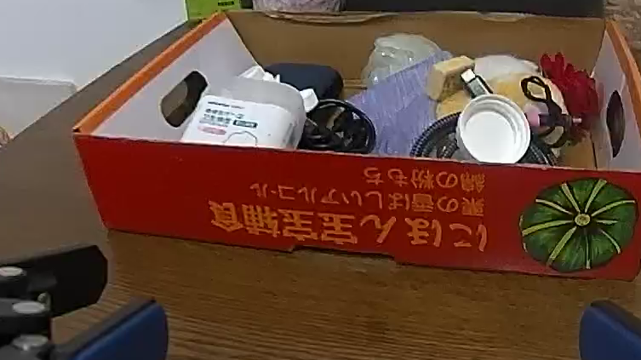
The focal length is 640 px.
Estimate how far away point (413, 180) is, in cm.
30.9
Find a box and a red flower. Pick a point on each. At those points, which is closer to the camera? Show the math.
Box: at (580, 218), depth ≈ 30.1 cm
Red flower: at (575, 83), depth ≈ 43.0 cm
Depths: 30.1 < 43.0
Closer: box
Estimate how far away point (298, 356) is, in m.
0.29
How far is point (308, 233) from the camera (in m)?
0.34
